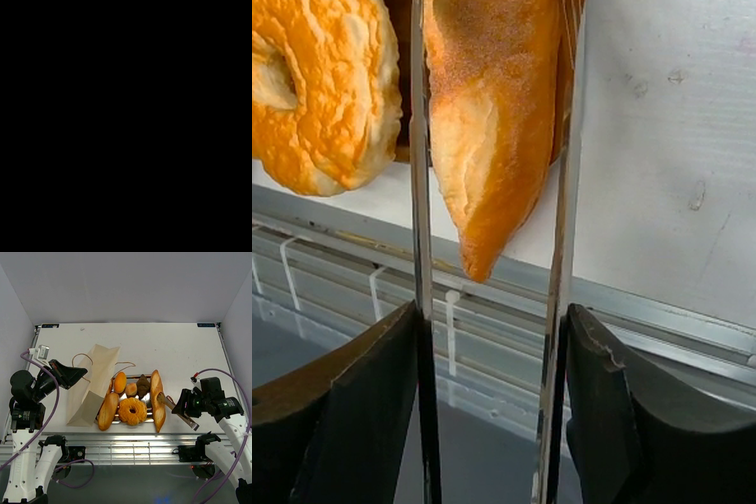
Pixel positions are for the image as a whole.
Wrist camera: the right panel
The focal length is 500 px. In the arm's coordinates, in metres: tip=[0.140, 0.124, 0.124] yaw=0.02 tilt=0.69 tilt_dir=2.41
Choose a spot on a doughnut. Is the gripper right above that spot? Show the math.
Doughnut: at (299, 57)
Going straight down, the gripper lands at: (625, 204)
Error right in the image ≈ -0.163 m
Error up in the image ≈ 0.062 m
Image right, in the arm's axes = (cos(yaw), sin(yaw)) = (cos(0.02), sin(0.02)) = (1.000, 0.020)
Image up, in the arm's axes = (-sin(yaw), cos(yaw)) = (-0.020, 1.000)
Move = error right × image right + error up × image up = -0.163 × (1.000, 0.020) + 0.062 × (-0.020, 1.000) = (-0.164, 0.059) m
Goal = tip + move = (0.140, 0.124) + (-0.164, 0.059) = (-0.024, 0.183) m
Length of the move = √((-0.164)² + 0.059²) = 0.174 m
Lined up (within 0.02 m)? 0.174 ≥ 0.02, so no
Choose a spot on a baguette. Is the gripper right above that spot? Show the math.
Baguette: at (490, 84)
Going straight down, the gripper lands at: (625, 204)
Error right in the image ≈ -0.045 m
Error up in the image ≈ 0.056 m
Image right, in the arm's axes = (cos(yaw), sin(yaw)) = (cos(0.02), sin(0.02)) = (1.000, 0.020)
Image up, in the arm's axes = (-sin(yaw), cos(yaw)) = (-0.020, 1.000)
Move = error right × image right + error up × image up = -0.045 × (1.000, 0.020) + 0.056 × (-0.020, 1.000) = (-0.046, 0.055) m
Goal = tip + move = (0.140, 0.124) + (-0.046, 0.055) = (0.094, 0.179) m
Length of the move = √((-0.046)² + 0.055²) = 0.072 m
Lined up (within 0.02 m)? 0.072 ≥ 0.02, so no
